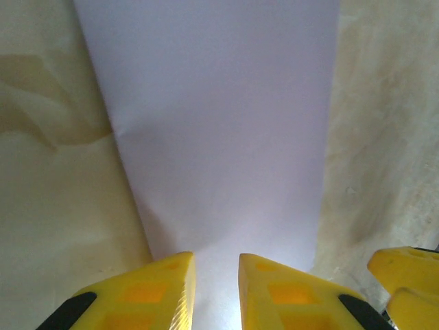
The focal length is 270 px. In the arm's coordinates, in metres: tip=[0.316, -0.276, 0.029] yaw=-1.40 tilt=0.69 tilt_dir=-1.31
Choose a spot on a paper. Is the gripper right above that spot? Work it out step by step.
Paper: at (219, 137)
Spot straight below the gripper: (195, 246)
Offset right in the picture ≈ 0.010 m
Offset up in the picture ≈ 0.041 m
Picture right, in the arm's axes = (cos(yaw), sin(yaw)) = (cos(-1.40), sin(-1.40)) = (0.170, -0.985)
Picture up, in the arm's axes = (-sin(yaw), cos(yaw)) = (0.985, 0.170)
Move = offset right × picture right + offset up × picture up = 0.010 × (0.170, -0.985) + 0.041 × (0.985, 0.170) = (0.042, -0.003) m
Goal = tip + move = (0.316, -0.276) + (0.042, -0.003) = (0.358, -0.279) m
Distance to move = √(0.042² + (-0.003)²) = 0.042 m
Lined up (within 0.02 m)? 0.042 ≥ 0.02, so no
